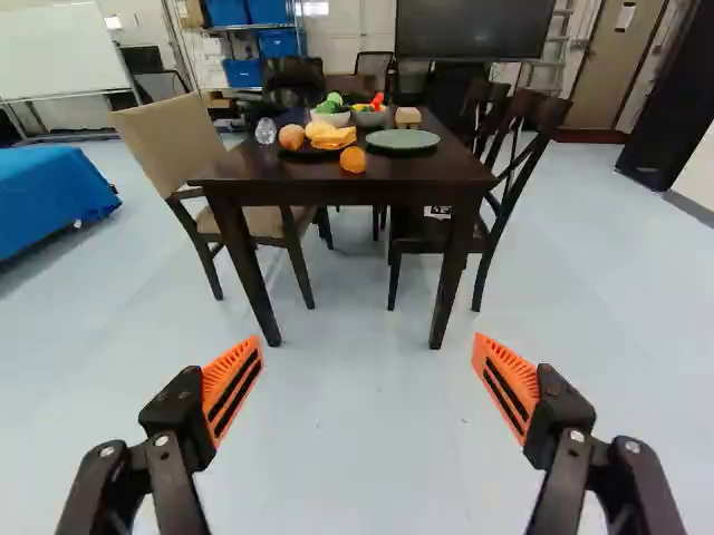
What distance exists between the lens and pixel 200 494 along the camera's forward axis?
2.483ft

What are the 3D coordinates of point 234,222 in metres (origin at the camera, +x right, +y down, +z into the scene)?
(-0.367, -0.160, 0.737)

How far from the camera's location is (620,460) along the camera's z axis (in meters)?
0.095

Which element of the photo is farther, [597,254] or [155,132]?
[597,254]

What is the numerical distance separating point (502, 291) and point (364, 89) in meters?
1.348

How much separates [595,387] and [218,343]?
1.516 meters

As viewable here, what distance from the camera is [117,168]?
9.618ft

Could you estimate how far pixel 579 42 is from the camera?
3.518 metres

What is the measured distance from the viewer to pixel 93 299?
4.545 ft

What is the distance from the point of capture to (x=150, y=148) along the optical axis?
86.3 cm

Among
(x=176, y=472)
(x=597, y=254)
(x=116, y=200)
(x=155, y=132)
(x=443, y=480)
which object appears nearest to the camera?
(x=176, y=472)

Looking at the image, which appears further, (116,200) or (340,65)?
(340,65)

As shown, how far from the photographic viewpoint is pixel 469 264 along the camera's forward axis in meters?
1.551

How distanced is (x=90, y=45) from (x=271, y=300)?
4883mm

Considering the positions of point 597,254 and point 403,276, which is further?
point 597,254

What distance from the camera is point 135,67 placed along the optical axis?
3.640 meters

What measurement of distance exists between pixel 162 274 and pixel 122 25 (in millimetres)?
4406

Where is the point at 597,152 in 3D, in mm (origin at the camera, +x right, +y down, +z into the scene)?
(3056, -1706, 3453)

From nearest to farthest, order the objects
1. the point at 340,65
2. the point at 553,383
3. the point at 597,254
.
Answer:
the point at 553,383
the point at 597,254
the point at 340,65

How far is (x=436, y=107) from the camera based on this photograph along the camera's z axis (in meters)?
3.341

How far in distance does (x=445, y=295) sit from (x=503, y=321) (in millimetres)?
484

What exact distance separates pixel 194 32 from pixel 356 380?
4429 mm

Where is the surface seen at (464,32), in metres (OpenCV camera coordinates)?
(1.051, -2.677, 2.806)
